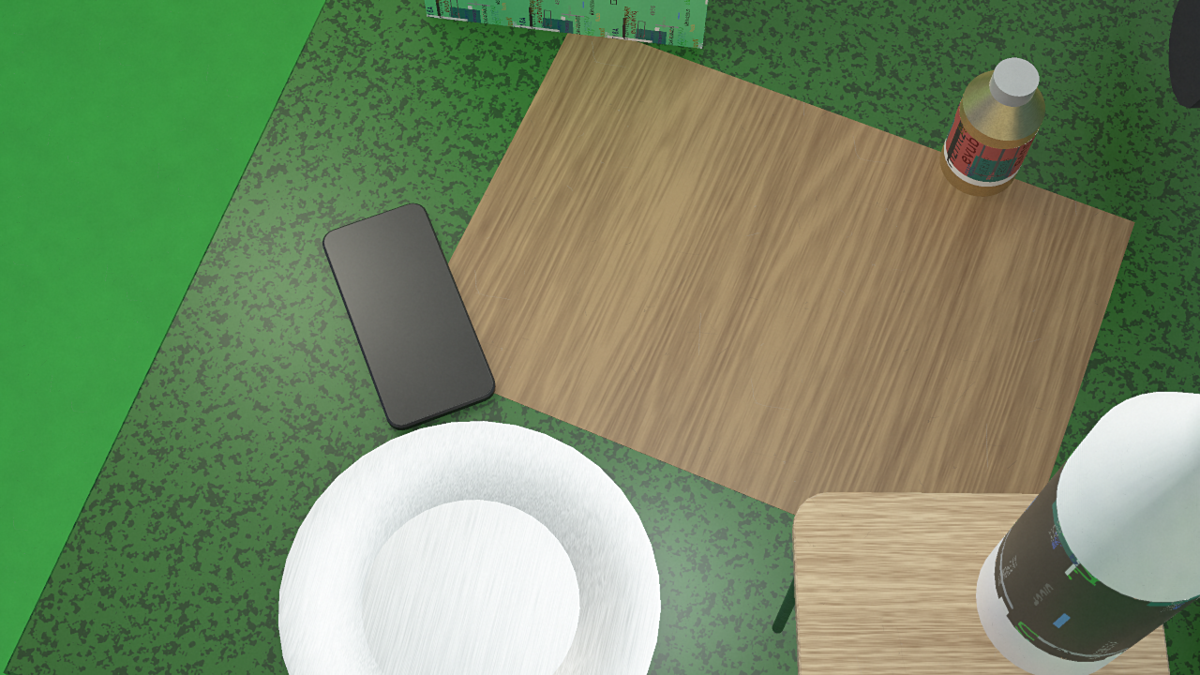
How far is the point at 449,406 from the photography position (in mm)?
1084

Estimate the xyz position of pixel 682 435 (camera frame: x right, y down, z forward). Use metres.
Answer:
(0.055, 0.066, 1.085)

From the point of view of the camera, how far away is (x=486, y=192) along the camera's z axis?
1.16 metres

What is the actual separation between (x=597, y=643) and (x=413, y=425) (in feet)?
0.63

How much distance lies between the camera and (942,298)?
3.697ft

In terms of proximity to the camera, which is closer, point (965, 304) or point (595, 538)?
point (595, 538)

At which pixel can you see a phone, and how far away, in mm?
[408, 316], 1110 mm

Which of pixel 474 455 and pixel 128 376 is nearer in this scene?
pixel 474 455

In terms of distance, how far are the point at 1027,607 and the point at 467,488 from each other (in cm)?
44.0

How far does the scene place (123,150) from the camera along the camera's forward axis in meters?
2.18

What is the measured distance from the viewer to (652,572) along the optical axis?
1033 mm

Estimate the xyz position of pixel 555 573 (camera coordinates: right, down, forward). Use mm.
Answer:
(-29, 152, 1043)

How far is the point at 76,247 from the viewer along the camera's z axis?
2.12 m

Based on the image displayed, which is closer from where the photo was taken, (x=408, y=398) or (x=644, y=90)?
(x=408, y=398)

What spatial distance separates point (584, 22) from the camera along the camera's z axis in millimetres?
1196

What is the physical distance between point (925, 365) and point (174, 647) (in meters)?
0.53

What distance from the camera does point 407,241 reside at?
3.717 ft

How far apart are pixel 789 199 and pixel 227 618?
48.3 cm
